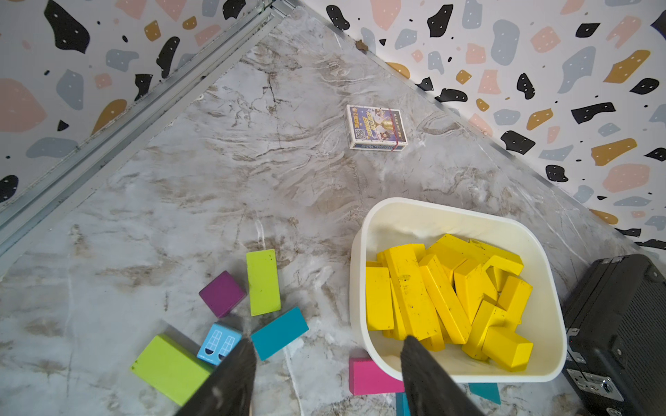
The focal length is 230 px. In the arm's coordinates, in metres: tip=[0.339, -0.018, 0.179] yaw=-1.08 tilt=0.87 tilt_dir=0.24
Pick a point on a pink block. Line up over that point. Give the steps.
Pink block: at (368, 380)
Going straight down, the gripper lands at: (287, 328)
Offset right in the image ~ 0.086 m
Offset up in the image ~ -0.046 m
Image right, in the arm's axes = (cos(yaw), sin(yaw)) = (cos(-1.08), sin(-1.08)) = (0.471, -0.882)
Image up, in the arm's axes = (-sin(yaw), cos(yaw)) = (0.882, 0.471)
Move = offset right * image right + offset up * image up = 0.086 * (0.471, -0.882) + (-0.046) * (0.882, 0.471) = (0.000, -0.098) m
Goal = tip + move = (0.339, -0.018) + (0.000, -0.098) = (0.339, -0.116) m
Distance to move = sqrt(0.000**2 + (-0.098)**2) = 0.098 m
Lined up before the move (within 0.02 m)? 0.098 >= 0.02, so no
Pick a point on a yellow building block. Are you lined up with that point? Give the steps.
Yellow building block: at (507, 348)
Going straight down, the gripper lands at: (287, 328)
Offset right in the image ~ 0.216 m
Offset up in the image ~ -0.018 m
Image right, in the arm's axes = (cos(yaw), sin(yaw)) = (cos(-1.08), sin(-1.08)) = (0.471, -0.882)
Image up, in the arm's axes = (-sin(yaw), cos(yaw)) = (0.882, 0.471)
Move = offset right * image right + offset up * image up = 0.216 * (0.471, -0.882) + (-0.018) * (0.882, 0.471) = (0.086, -0.199) m
Goal = tip + move = (0.339, -0.018) + (0.086, -0.199) = (0.425, -0.217) m
Distance to move = sqrt(0.086**2 + (-0.199)**2) = 0.217 m
Lined up (within 0.02 m)? 0.217 >= 0.02, so no
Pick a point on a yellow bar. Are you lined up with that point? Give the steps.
Yellow bar: at (378, 280)
Going straight down, the gripper lands at: (287, 328)
Offset right in the image ~ 0.092 m
Offset up in the image ~ 0.043 m
Image right, in the arm's axes = (cos(yaw), sin(yaw)) = (cos(-1.08), sin(-1.08)) = (0.471, -0.882)
Image up, in the arm's axes = (-sin(yaw), cos(yaw)) = (0.882, 0.471)
Move = offset right * image right + offset up * image up = 0.092 * (0.471, -0.882) + 0.043 * (0.882, 0.471) = (0.081, -0.061) m
Goal = tip + move = (0.339, -0.018) + (0.081, -0.061) = (0.420, -0.079) m
Distance to move = sqrt(0.081**2 + (-0.061)**2) = 0.101 m
Lined up (within 0.02 m)? 0.101 >= 0.02, so no
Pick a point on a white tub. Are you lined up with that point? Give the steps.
White tub: at (401, 221)
Going straight down, the gripper lands at: (287, 328)
Offset right in the image ~ 0.131 m
Offset up in the image ~ 0.111 m
Image right, in the arm's axes = (cos(yaw), sin(yaw)) = (cos(-1.08), sin(-1.08)) = (0.471, -0.882)
Image up, in the arm's axes = (-sin(yaw), cos(yaw)) = (0.882, 0.471)
Move = offset right * image right + offset up * image up = 0.131 * (0.471, -0.882) + 0.111 * (0.882, 0.471) = (0.160, -0.063) m
Goal = tip + move = (0.339, -0.018) + (0.160, -0.063) = (0.499, -0.081) m
Distance to move = sqrt(0.160**2 + (-0.063)**2) = 0.172 m
Lined up (within 0.02 m)? 0.172 >= 0.02, so no
